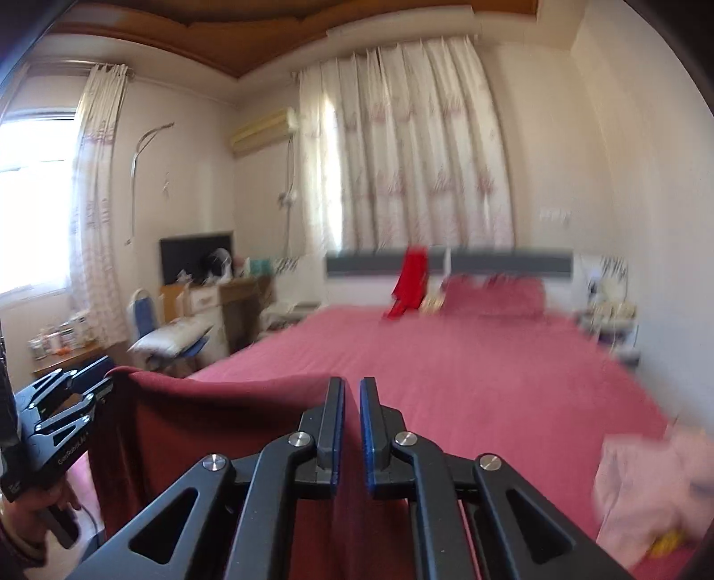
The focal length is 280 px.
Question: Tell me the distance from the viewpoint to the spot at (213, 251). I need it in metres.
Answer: 2.007 m

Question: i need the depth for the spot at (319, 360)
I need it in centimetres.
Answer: 105.6 cm

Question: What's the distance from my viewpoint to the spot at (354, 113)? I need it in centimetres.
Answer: 170.7 cm

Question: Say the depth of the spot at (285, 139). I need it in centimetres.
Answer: 201.7 cm

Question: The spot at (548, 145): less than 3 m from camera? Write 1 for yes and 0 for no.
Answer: 1

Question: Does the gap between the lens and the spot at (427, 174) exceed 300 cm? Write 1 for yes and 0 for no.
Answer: 0

